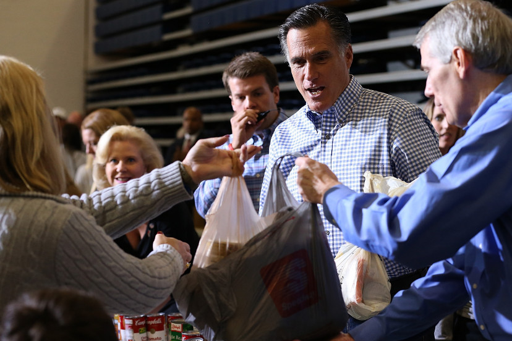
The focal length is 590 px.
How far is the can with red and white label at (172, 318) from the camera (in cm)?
212.1
